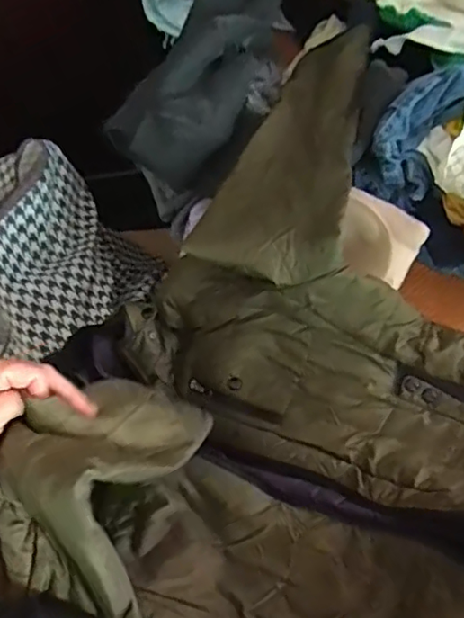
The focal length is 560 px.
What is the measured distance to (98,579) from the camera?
404 millimetres

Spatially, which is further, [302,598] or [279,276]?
[279,276]

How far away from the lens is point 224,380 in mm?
660

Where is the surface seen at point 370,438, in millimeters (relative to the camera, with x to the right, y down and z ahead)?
(151, 141, 580)

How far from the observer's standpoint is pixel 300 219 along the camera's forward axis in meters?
0.630

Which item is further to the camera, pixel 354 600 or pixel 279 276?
pixel 279 276

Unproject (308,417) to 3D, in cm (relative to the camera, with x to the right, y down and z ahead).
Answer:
(8.5, 12.1, 59.8)

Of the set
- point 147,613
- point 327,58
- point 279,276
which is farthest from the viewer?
point 327,58

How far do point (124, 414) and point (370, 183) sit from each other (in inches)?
17.10

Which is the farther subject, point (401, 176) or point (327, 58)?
point (327, 58)

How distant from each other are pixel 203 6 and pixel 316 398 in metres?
0.544

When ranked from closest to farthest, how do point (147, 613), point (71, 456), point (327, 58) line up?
point (71, 456), point (147, 613), point (327, 58)

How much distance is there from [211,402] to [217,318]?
0.328ft

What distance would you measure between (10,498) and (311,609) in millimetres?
296

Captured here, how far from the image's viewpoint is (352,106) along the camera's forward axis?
72.9 centimetres

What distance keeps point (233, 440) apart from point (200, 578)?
154 mm

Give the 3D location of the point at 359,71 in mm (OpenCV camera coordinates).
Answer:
(157, -273, 747)

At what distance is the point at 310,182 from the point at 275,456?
31.3 centimetres

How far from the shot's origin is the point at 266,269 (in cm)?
62.7

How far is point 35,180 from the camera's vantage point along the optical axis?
0.886 meters

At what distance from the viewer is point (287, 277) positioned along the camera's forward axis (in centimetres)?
62.2

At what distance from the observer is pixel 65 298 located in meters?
0.885

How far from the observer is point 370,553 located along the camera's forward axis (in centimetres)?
49.9
